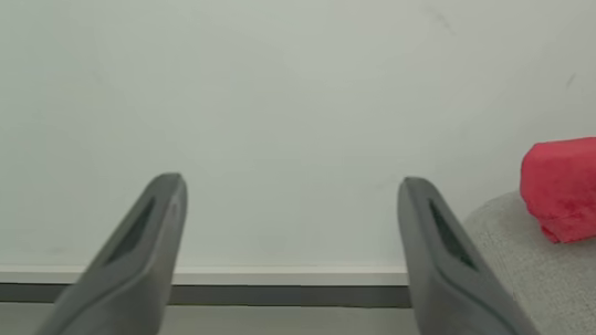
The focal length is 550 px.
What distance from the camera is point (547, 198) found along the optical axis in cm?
35.9

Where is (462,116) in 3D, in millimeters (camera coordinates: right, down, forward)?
(204, -64, 676)

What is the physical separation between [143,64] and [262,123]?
0.168 meters

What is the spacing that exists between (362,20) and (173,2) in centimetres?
22.6

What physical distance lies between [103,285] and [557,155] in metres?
0.357

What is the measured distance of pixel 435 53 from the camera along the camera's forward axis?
643 mm

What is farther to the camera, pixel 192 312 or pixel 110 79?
pixel 192 312

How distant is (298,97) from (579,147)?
380 millimetres

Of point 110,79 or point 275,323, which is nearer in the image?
point 110,79

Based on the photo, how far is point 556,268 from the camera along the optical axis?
1.174 feet

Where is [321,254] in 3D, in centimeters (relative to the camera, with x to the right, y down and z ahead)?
(3.0, 12.8, 78.9)

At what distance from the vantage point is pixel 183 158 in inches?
28.83

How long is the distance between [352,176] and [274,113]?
13.6 cm

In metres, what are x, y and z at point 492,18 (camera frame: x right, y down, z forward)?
(0.223, -0.173, 0.619)

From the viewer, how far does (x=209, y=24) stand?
2.125ft

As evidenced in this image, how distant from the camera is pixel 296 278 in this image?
2.612ft

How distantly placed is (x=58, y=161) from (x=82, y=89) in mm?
121

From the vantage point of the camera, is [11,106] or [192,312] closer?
[11,106]

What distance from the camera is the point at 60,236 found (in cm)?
80.8

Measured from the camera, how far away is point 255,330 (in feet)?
2.613

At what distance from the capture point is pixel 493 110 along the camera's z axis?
2.193 feet
